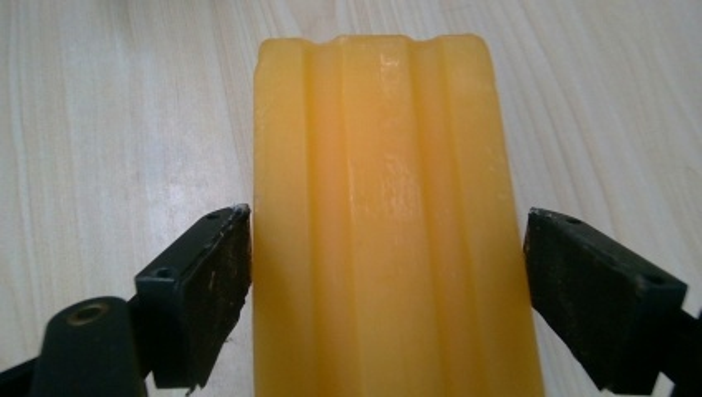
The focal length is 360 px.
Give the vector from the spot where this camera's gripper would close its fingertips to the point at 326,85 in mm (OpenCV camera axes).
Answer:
(-16, -42, 1)

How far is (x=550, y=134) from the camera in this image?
0.194 meters

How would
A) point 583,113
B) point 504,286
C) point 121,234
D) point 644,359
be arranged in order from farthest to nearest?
point 583,113 → point 121,234 → point 504,286 → point 644,359

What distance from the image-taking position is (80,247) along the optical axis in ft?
0.573

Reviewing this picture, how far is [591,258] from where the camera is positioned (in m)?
0.070

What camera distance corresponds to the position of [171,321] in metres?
0.063

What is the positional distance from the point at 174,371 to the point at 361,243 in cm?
4.5

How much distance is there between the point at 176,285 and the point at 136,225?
0.140 m

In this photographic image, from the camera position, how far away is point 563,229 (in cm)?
7.9

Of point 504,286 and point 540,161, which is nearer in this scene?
point 504,286

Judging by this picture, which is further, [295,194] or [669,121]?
[669,121]

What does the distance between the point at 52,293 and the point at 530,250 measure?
0.206 metres

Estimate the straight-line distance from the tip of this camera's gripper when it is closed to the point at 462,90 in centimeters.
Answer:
4.9

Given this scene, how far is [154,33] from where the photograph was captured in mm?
201

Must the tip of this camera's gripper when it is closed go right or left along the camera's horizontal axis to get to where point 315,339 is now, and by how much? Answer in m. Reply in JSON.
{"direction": "left", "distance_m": 0.017}

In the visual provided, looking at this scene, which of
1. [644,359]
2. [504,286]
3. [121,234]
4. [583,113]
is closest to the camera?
[644,359]

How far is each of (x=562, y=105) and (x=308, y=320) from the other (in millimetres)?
189

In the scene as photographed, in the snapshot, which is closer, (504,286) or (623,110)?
(504,286)

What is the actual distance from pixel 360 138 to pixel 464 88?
0.044 meters

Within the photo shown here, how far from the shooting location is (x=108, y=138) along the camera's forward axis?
0.613 feet

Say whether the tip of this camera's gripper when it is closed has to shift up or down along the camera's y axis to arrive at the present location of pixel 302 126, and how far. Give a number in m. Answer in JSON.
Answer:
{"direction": "up", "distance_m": 0.025}

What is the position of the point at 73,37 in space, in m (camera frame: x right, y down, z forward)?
(-0.154, -0.089, 0.198)

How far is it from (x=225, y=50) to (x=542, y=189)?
0.187 meters

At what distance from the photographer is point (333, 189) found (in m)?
0.089

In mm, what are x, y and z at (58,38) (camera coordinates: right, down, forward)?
(-161, -88, 198)

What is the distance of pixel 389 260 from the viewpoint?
8.4 centimetres

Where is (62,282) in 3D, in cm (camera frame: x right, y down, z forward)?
(-13.8, 4.0, 17.1)
